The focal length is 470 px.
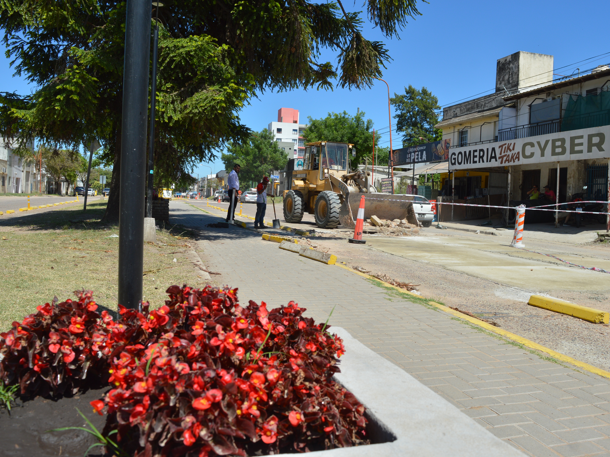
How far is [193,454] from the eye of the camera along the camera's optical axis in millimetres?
1824

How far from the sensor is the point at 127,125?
10.3 feet

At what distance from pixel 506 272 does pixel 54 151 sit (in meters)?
12.9

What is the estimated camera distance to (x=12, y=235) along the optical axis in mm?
10705

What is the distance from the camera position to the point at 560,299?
677 centimetres

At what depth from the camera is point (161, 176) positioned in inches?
573

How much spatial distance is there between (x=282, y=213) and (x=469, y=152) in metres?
11.7

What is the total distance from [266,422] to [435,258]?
30.1 ft

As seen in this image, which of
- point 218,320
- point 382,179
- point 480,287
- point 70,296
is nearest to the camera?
point 218,320

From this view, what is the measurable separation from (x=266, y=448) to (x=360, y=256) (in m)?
8.75

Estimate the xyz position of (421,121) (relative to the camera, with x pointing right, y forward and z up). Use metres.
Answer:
(15.24, 61.41, 14.00)

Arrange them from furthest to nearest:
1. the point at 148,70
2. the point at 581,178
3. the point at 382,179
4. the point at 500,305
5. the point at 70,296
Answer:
the point at 382,179
the point at 581,178
the point at 500,305
the point at 70,296
the point at 148,70

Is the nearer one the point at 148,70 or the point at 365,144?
the point at 148,70

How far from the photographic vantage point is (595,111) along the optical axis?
2167 centimetres

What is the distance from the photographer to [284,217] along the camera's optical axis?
22100mm

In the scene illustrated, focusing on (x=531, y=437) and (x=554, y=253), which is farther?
(x=554, y=253)

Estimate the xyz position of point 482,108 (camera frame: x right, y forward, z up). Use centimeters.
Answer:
(1273, 3355, 857)

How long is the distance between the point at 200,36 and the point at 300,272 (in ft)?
27.4

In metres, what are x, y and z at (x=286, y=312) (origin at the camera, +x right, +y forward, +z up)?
(-0.11, 2.81, -0.50)

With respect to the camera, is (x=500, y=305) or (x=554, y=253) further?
(x=554, y=253)

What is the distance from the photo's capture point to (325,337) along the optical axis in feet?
8.82

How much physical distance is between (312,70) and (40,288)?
1080 cm

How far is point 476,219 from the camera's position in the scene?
27.3m
